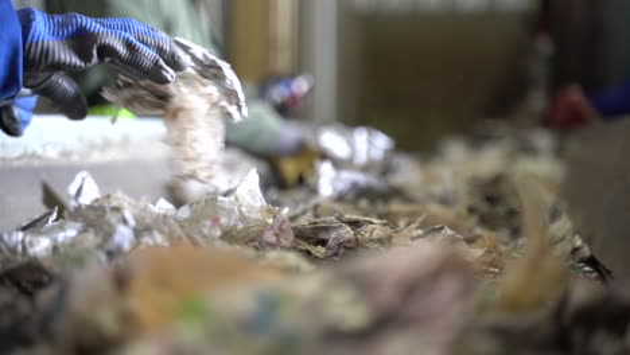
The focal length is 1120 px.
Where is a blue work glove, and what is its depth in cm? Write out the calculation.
Pixel: (89, 51)
Opposite edges: (24, 54), (186, 54)
Span in the image = 186 - 24 = 162 px
True span: about 16.9 cm
Depth = focal length * true span / span in the image = 1120 * 16.9 / 162 = 116.8 cm
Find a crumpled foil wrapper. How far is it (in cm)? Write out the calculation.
Pixel: (356, 147)
Opposite edges: (315, 139), (391, 155)
Span in the image = sqrt((391 - 315)^2 + (155 - 139)^2) = 78 px
True span: about 17.4 cm
Depth = focal length * true span / span in the image = 1120 * 17.4 / 78 = 249.8 cm
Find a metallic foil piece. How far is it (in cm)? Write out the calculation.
Pixel: (217, 77)
Opposite edges: (182, 38), (247, 116)
Span in the image = sqrt((247 - 182)^2 + (116 - 38)^2) = 102 px
True span: about 11.5 cm
Depth = focal length * true span / span in the image = 1120 * 11.5 / 102 = 126.3 cm
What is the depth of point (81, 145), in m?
1.51
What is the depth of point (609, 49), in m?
3.76
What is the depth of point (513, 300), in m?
0.90
